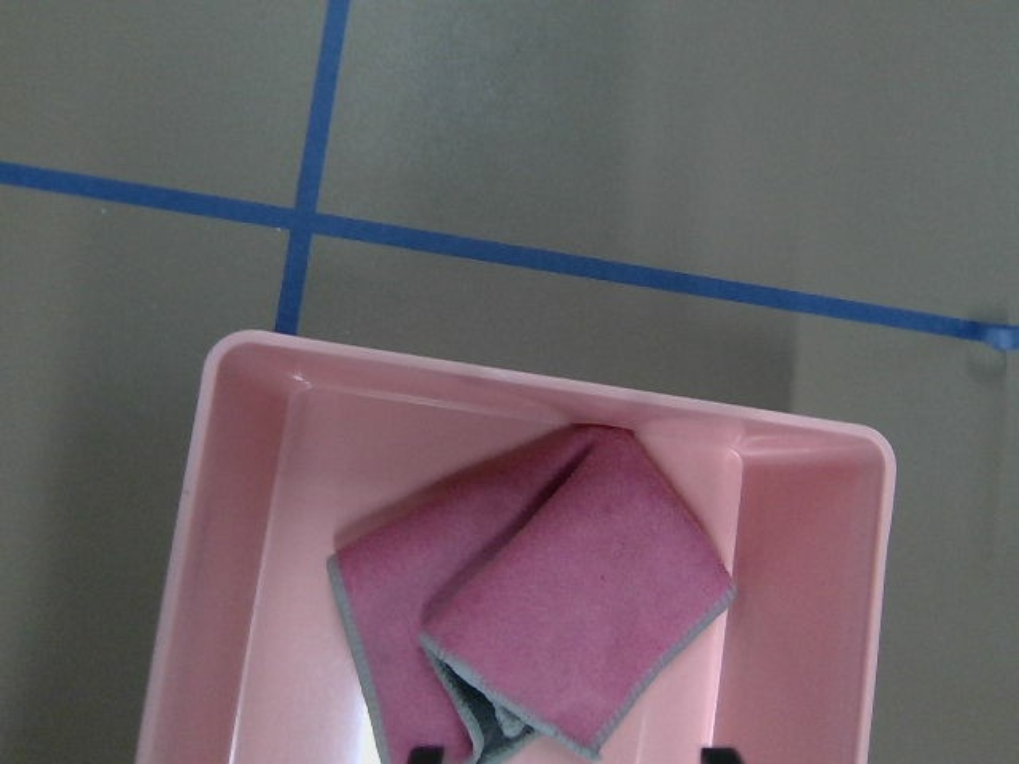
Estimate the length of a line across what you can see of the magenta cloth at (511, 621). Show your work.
True span ≈ 16.8 cm
Opposite edges: (364, 685), (706, 539)
Apparent span = √((706 - 364)² + (685 - 539)²) = 372 px
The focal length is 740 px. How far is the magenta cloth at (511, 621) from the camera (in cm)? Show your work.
Distance = focal length × true span / apparent span = 740 × 16.8 / 372 = 33.4 cm
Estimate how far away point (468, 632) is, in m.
0.31
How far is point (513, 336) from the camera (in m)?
0.36
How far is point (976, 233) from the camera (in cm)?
39.1
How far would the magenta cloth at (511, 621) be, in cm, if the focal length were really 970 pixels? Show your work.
Distance = focal length × true span / apparent span = 970 × 16.8 / 372 = 43.8 cm
